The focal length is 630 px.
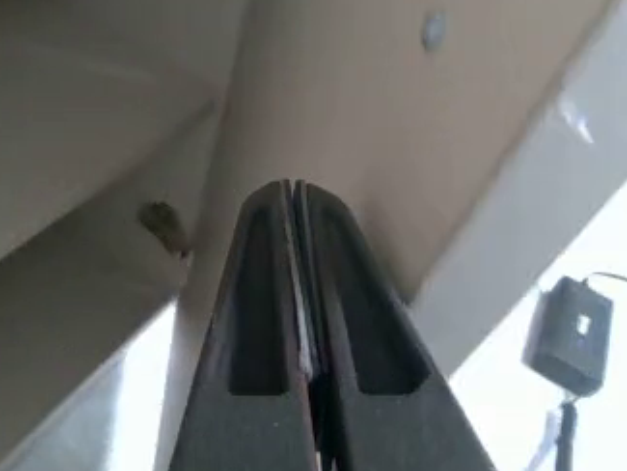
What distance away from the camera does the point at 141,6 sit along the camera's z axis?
0.490m

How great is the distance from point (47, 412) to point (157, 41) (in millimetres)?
359

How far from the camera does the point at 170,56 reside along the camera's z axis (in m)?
0.506

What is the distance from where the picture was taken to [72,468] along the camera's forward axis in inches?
26.82

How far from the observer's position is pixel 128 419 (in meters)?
0.738

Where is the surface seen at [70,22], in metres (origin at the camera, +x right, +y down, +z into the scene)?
(-0.212, -0.185, 0.524)

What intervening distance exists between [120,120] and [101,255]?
278 mm

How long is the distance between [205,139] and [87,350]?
0.862 feet

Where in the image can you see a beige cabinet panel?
[479,93]

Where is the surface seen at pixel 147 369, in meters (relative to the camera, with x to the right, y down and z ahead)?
(-0.208, 0.167, 0.763)

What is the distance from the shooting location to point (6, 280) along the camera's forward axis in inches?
25.47

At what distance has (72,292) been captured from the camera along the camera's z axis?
26.05 inches

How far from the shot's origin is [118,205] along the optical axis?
634 mm

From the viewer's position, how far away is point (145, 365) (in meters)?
0.762
